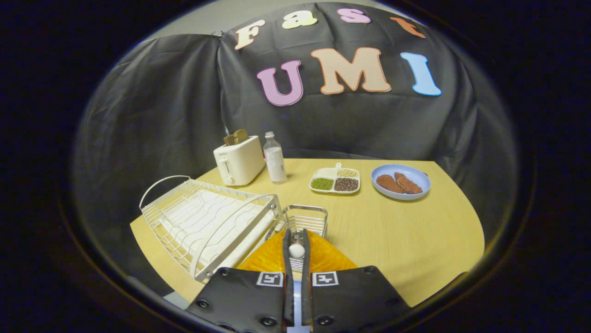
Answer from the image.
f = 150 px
How much distance lies between the white toaster located at (238, 160) and the spot at (254, 205), point to point? Answer in meters. It comes to 0.201 m.
Give a pixel on the blue plate, and its distance along the optical axis in meters. (401, 182), 0.381 m
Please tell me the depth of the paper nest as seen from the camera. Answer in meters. I can't tell, because I don't see any paper nest.
